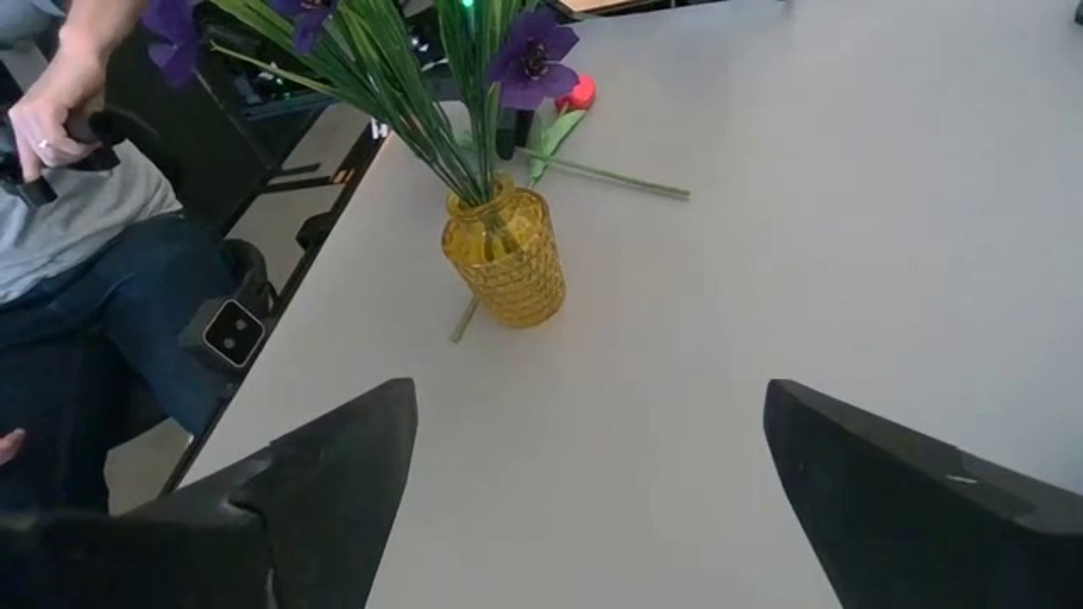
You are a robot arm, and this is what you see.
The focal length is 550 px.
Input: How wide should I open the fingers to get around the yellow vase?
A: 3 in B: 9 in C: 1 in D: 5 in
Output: A
